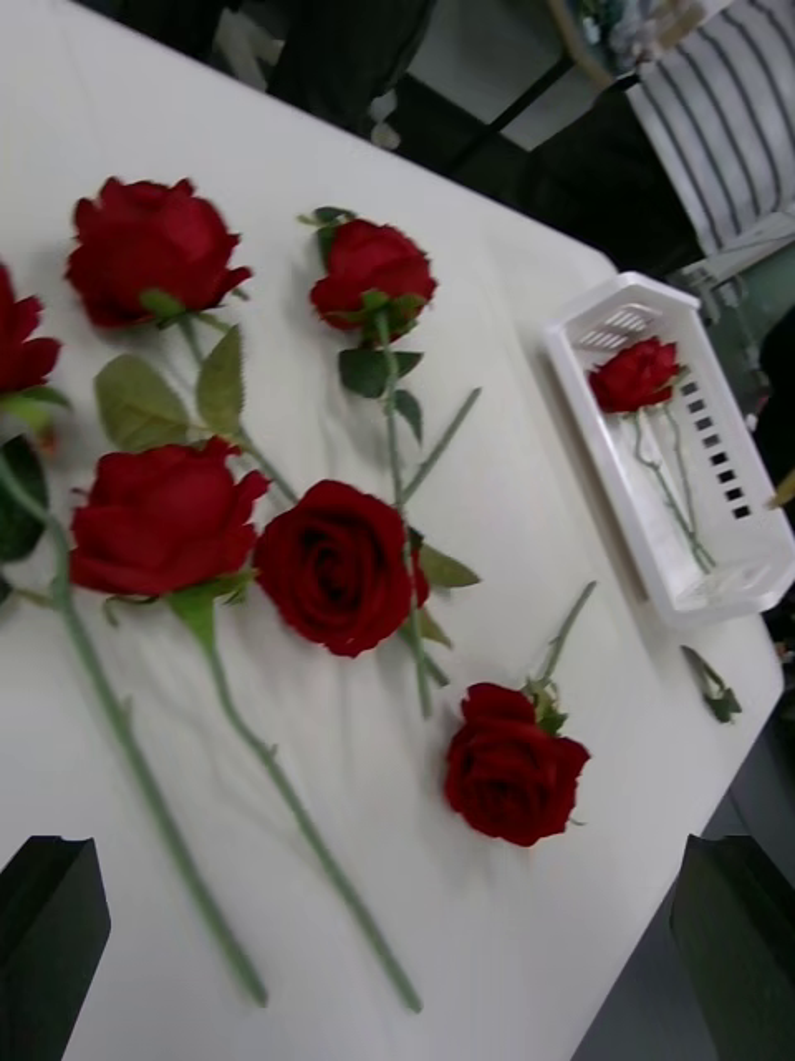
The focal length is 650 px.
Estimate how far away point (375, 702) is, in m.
0.386
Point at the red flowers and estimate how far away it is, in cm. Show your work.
Pixel: (342, 564)
Edge pixels: (293, 509), (394, 631)
Apparent size = sqrt((394 - 293)^2 + (631 - 509)^2) = 158 px
Physical size ≈ 8.3 cm
Depth = focal length * physical size / apparent size = 650 * 8.3 / 158 = 34.1 cm
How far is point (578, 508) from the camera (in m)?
0.665
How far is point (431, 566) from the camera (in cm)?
45.9
